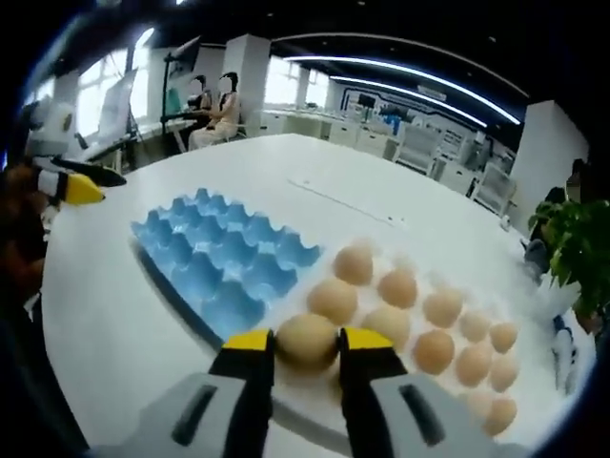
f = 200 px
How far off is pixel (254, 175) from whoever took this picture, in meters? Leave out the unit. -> 0.452
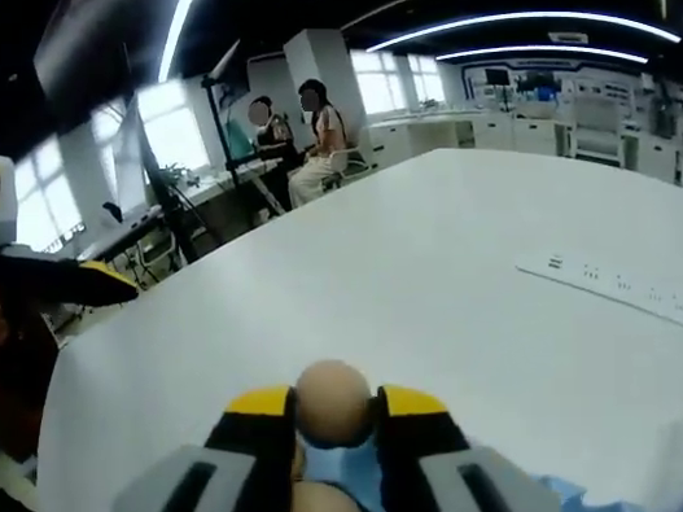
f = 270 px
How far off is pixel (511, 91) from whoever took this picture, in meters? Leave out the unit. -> 3.716
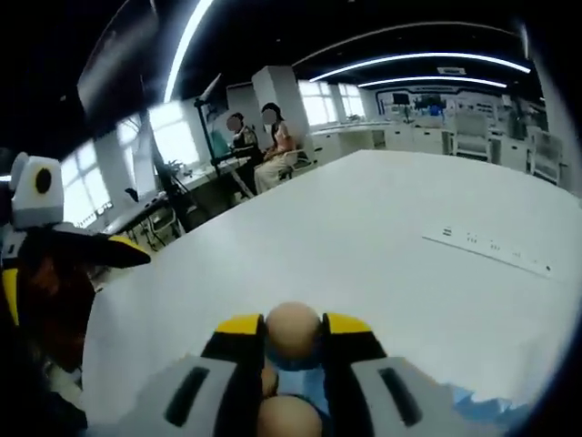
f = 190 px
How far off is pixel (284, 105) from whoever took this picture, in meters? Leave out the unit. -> 3.408
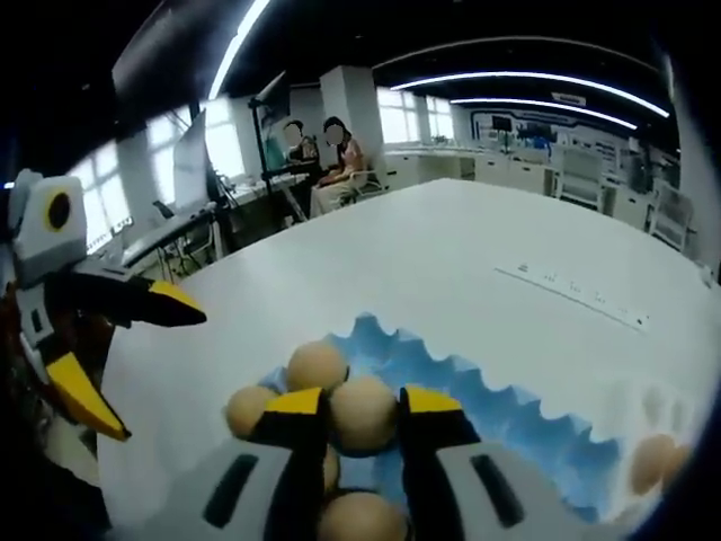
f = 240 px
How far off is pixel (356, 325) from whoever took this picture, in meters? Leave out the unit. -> 0.197
